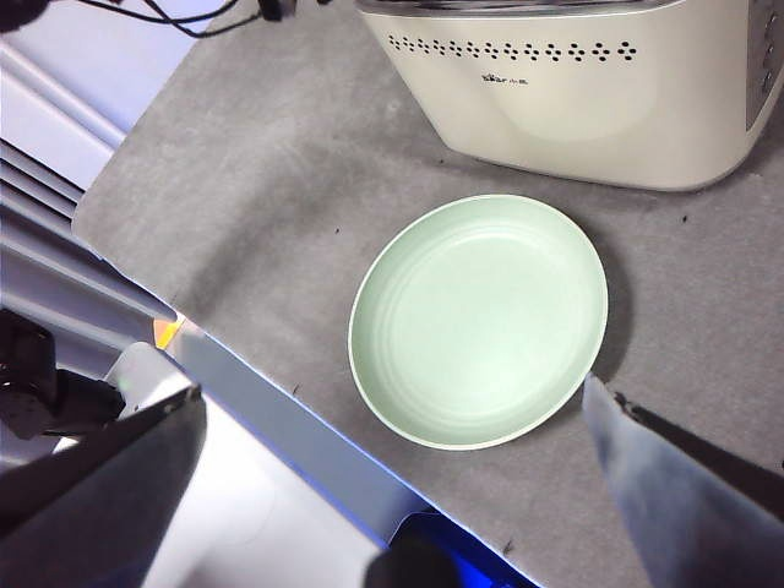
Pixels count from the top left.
Q1. Horizontal direction for moving the toaster to the mint-green plate at (480, 311)? (left/right)
A1. Left

Q2. Hey, in this wrist-cam shot, is the mint-green plate at (480, 311) down or up from the toaster?
A2. Down

Q3. is the mint-green plate at (480, 311) less than 8 cm across
A3. No

